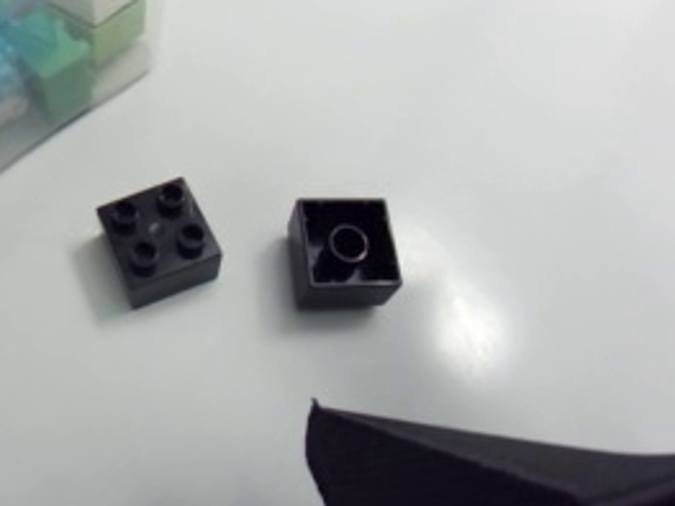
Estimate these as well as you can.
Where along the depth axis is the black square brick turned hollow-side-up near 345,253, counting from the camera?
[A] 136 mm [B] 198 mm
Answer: B
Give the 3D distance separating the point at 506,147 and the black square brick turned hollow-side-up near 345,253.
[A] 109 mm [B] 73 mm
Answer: A
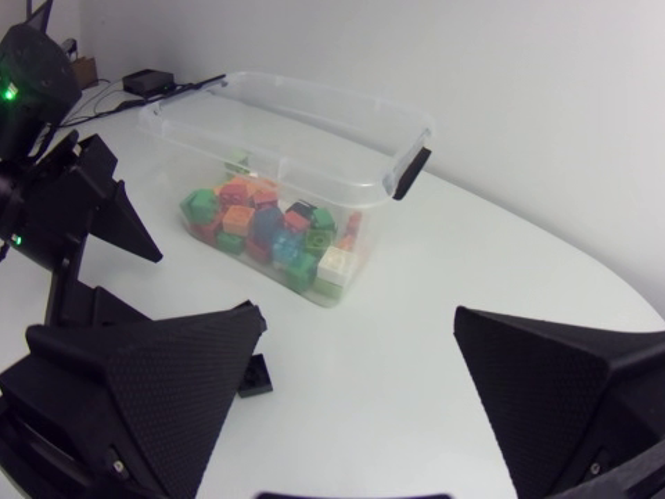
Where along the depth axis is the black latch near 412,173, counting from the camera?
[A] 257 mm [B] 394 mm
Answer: A
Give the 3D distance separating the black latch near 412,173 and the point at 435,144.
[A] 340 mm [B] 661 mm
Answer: A
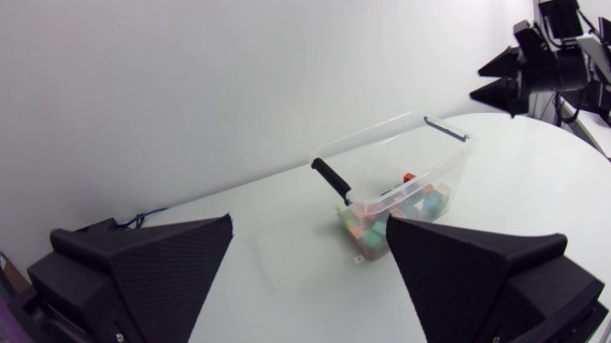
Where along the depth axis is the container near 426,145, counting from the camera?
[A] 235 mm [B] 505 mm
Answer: B
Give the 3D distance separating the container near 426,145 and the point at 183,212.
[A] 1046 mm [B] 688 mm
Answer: B
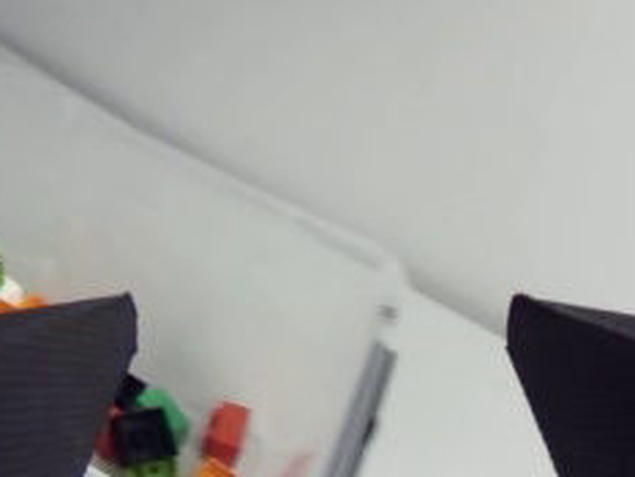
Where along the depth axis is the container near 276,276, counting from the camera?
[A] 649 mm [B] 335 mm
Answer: B
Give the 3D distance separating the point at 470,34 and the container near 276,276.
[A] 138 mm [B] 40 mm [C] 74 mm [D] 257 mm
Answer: D
